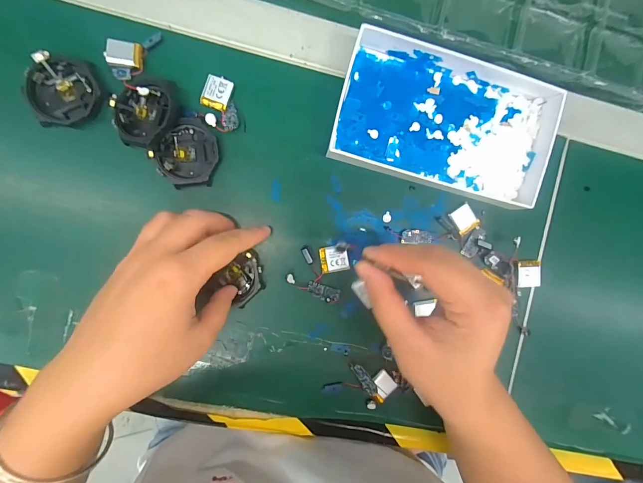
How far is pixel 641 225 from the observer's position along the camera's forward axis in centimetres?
52.9

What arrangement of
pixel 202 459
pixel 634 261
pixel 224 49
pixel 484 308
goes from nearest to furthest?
pixel 484 308 → pixel 224 49 → pixel 202 459 → pixel 634 261

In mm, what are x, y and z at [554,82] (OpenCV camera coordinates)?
(205, -140, 281)

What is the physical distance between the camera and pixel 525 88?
27.0 centimetres

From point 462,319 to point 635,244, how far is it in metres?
0.58

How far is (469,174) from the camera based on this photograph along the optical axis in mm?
272

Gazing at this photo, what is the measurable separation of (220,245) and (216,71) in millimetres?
149

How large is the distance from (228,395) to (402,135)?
263 millimetres

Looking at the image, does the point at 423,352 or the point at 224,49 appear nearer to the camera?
the point at 423,352

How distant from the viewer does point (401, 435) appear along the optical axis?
28.1 centimetres

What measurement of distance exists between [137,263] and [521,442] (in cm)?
27.7

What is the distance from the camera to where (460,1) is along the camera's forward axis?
278 mm

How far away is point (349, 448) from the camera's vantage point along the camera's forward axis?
0.27 m

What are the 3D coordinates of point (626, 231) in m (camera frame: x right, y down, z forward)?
(0.526, -0.018, 0.548)

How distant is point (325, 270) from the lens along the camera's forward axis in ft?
0.87

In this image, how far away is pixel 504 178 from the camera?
275mm

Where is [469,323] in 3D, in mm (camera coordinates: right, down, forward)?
(77, 43, 165)

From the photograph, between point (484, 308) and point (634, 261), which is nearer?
point (484, 308)

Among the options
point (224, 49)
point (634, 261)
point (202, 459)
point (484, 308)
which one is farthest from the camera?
point (634, 261)

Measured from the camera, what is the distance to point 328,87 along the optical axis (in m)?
0.27

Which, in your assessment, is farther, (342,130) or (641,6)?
(641,6)

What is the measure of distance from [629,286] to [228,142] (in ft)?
2.26

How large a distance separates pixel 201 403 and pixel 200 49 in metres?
0.29
